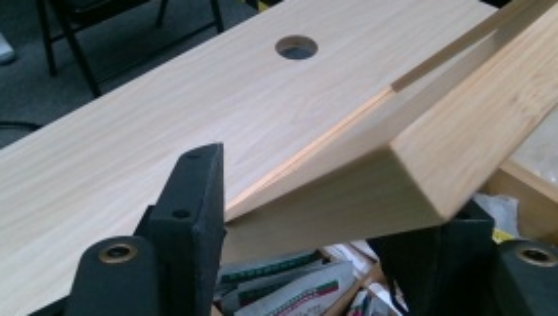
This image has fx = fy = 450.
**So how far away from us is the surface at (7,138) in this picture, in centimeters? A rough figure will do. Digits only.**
128

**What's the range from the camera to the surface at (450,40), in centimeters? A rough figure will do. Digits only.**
54

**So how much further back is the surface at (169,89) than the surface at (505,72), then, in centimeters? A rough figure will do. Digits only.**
40

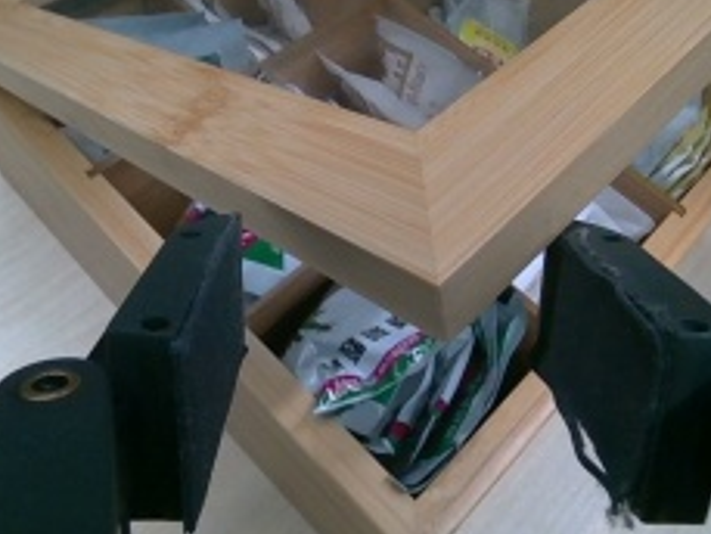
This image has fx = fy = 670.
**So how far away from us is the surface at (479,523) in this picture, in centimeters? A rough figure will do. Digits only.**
25

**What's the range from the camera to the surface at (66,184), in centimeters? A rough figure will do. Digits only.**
21

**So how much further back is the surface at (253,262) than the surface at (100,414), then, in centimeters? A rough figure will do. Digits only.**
15

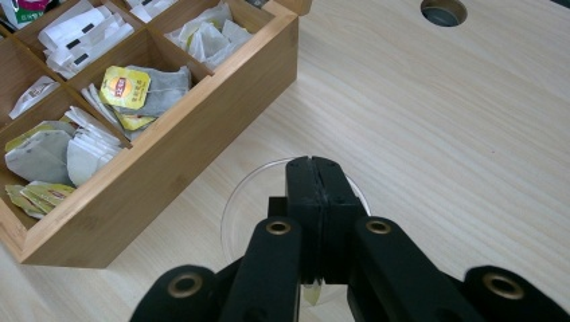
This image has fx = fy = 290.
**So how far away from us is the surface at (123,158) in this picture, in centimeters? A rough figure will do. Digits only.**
17

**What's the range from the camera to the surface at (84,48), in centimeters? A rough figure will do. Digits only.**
22

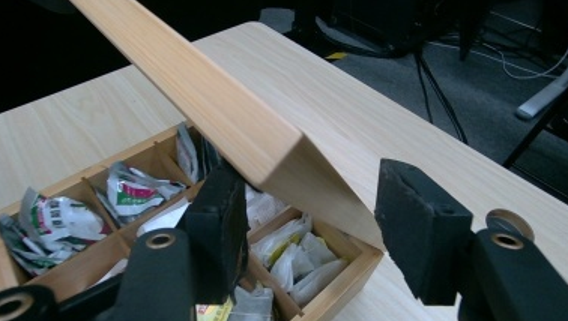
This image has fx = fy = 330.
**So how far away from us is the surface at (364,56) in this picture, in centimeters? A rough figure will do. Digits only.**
174

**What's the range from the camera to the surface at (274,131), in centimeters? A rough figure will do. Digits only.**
7

